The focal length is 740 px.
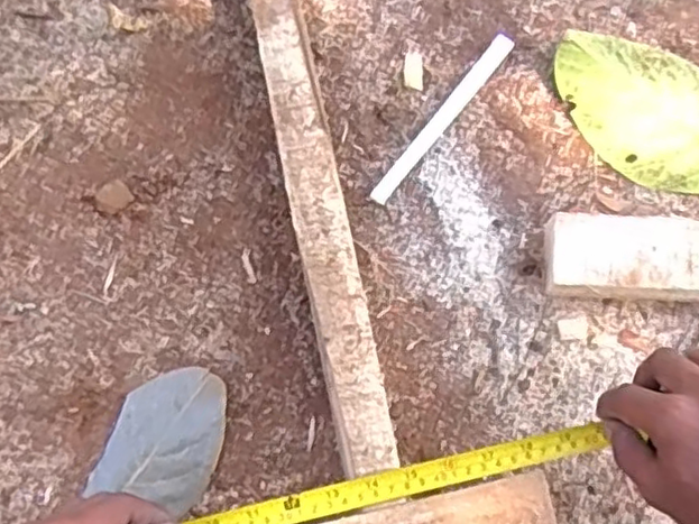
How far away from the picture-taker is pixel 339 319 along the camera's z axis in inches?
19.86

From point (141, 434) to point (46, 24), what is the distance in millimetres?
369

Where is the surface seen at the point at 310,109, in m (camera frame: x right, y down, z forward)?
(-0.028, -0.114, 0.559)

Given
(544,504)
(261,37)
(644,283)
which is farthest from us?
(261,37)

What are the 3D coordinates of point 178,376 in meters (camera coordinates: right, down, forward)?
(-0.124, 0.084, 0.559)

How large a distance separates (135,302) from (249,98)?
0.19 m

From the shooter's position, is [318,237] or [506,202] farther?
[506,202]

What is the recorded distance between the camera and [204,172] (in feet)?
2.02

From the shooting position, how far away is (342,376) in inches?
19.42

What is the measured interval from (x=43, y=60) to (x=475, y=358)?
1.447ft

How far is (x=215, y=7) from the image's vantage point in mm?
663

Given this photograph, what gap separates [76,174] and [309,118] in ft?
0.67

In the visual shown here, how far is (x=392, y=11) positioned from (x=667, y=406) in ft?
1.38

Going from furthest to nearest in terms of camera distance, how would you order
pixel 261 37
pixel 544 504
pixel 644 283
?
pixel 261 37 → pixel 644 283 → pixel 544 504

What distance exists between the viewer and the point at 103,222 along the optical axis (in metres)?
0.61

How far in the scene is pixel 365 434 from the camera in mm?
478

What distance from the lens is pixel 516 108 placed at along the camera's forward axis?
609mm

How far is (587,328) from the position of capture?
0.55 metres

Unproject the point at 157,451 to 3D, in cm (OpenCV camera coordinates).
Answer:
(-13.4, 13.4, 53.9)

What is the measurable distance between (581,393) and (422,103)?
266 millimetres

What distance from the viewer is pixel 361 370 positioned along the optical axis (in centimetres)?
49.3

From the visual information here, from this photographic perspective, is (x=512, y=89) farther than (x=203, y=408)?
Yes
